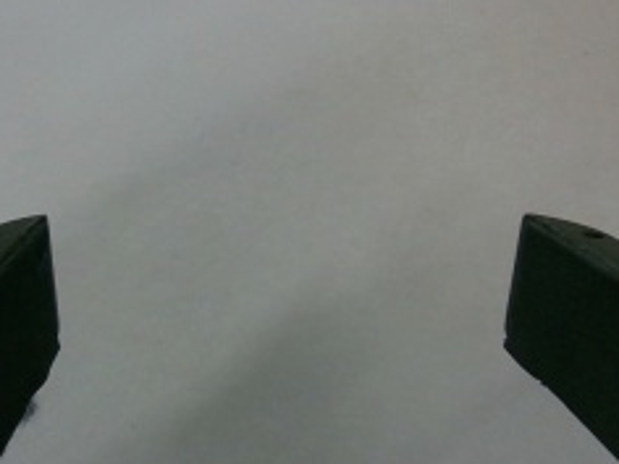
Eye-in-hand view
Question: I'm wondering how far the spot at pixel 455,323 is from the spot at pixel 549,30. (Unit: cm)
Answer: Around 10.1 cm, point to point.

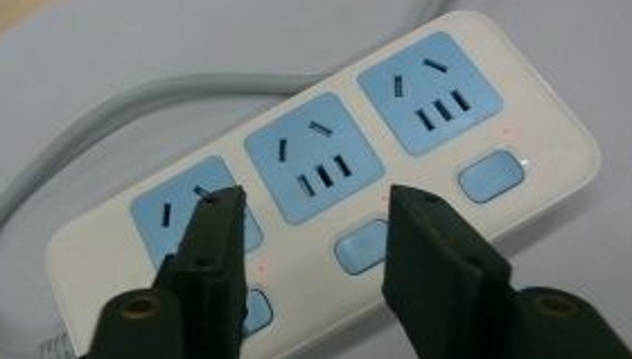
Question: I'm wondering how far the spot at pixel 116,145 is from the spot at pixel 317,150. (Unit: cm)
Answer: Around 9.2 cm, point to point.

